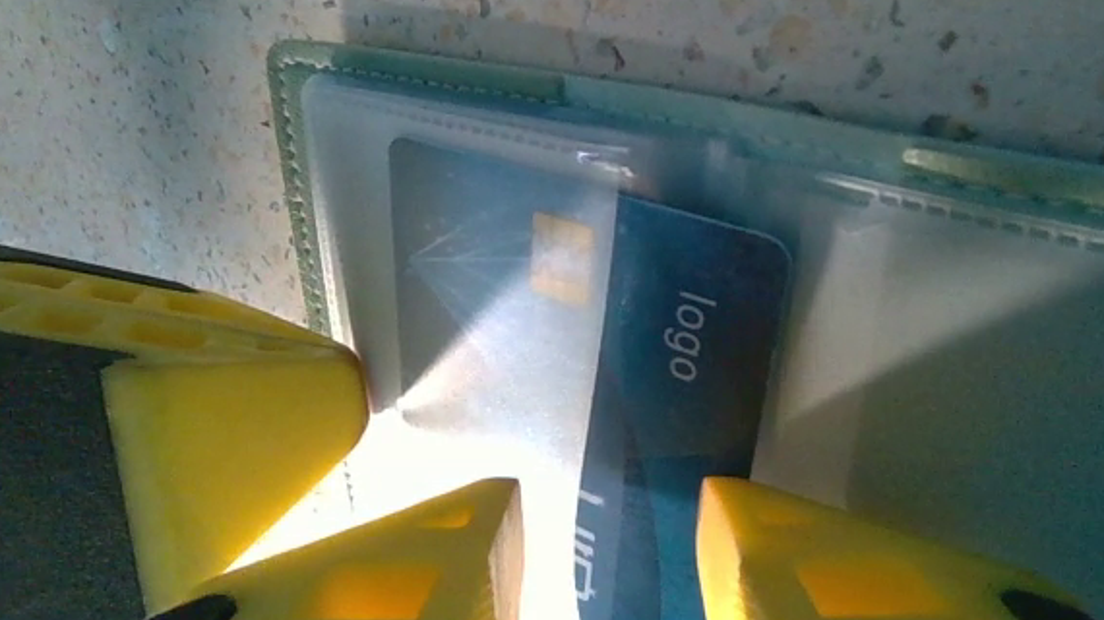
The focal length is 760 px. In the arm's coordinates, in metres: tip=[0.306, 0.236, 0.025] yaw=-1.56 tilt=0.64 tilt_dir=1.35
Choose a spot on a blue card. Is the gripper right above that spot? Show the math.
Blue card: pixel (690, 345)
Going straight down, the gripper lands at: (638, 492)
Offset right in the image ≈ 0.007 m
Offset up in the image ≈ 0.022 m
Image right, in the arm's axes = (cos(yaw), sin(yaw)) = (cos(-1.56), sin(-1.56)) = (0.011, -1.000)
Image up, in the arm's axes = (-sin(yaw), cos(yaw)) = (1.000, 0.011)
Move = offset right × image right + offset up × image up = 0.007 × (0.011, -1.000) + 0.022 × (1.000, 0.011) = (0.022, -0.007) m
Goal = tip + move = (0.306, 0.236) + (0.022, -0.007) = (0.328, 0.229) m
Distance to move = √(0.022² + (-0.007)²) = 0.023 m
Lined up (within 0.02 m)? 0.023 ≥ 0.02, so no
